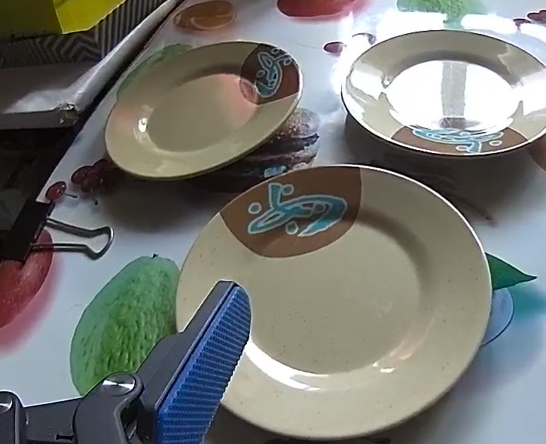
Checking: how far is the point at (x=187, y=259) from my camera right now?
The point at (x=187, y=259) has a depth from the camera of 9.3 in.
Say how far the point at (x=108, y=215) is from the point at (x=169, y=254).
The direct distance between the point at (x=108, y=215) and the point at (x=169, y=254) works out to 2.4 in.
The point at (x=59, y=23) — depth?
The point at (x=59, y=23) is at a depth of 16.7 in.
In this picture, how far from the camera is the point at (x=174, y=279)?
The estimated depth of the point at (x=174, y=279) from the camera is 9.8 in.
Estimate the distance between the camera and the point at (x=169, y=254).
The range from the camera to the point at (x=169, y=254) is 10.3 in.
Of the point at (x=364, y=364) and the point at (x=108, y=215), which lies nearer to the camera?
Depth-wise, of the point at (x=364, y=364) and the point at (x=108, y=215), the nearer is the point at (x=364, y=364).
Work out how far the point at (x=73, y=178) is from the camera's viewpoint.
Looking through the camera, the point at (x=73, y=178) is about 12.7 in away.
